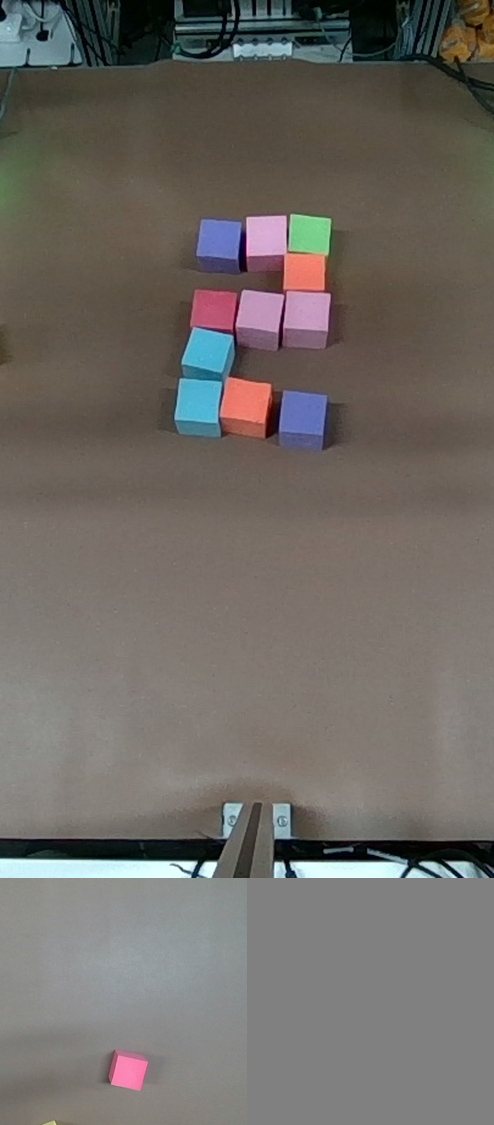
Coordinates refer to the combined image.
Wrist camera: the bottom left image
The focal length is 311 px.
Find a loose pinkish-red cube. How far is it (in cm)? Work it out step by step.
Position in the image: (128, 1070)
Endpoints: (110, 1066), (144, 1074)
Span in pixels = √((144 - 110)² + (1074 - 1066)²) = 35 px
Real span ≈ 6.8 cm
Depth = focal length · real span / span in pixels = 311 · 6.8 / 35 = 60.4 cm
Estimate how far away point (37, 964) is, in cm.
62.0
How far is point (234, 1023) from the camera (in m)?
0.637
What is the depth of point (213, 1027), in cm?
63.8
